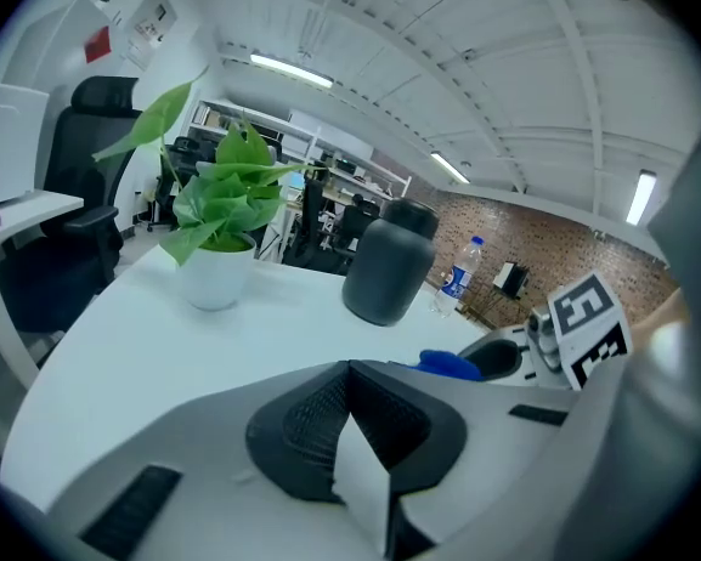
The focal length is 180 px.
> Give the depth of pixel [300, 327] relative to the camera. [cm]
around 23.6cm
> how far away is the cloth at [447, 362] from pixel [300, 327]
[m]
around 0.186m
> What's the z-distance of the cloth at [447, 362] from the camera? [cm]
around 19.1cm
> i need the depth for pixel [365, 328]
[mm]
around 296mm
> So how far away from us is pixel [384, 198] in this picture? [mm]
around 3640mm
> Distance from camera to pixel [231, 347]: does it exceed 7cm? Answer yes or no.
yes
